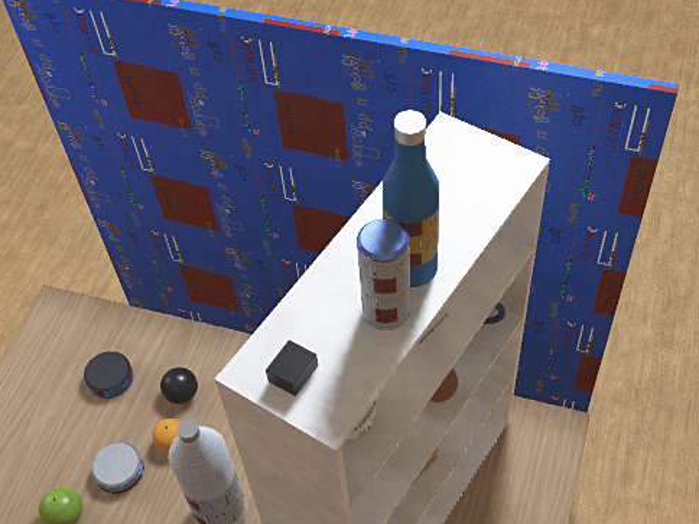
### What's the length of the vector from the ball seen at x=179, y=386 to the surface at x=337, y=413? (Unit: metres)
Approximately 0.81 m.

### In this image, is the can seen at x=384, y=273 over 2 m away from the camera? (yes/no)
No.

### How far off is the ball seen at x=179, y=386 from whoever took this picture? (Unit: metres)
Approximately 1.79 m.

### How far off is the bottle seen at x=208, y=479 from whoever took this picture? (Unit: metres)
Approximately 1.50 m.

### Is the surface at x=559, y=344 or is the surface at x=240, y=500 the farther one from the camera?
The surface at x=559, y=344.

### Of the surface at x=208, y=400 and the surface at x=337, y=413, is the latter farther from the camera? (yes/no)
No.

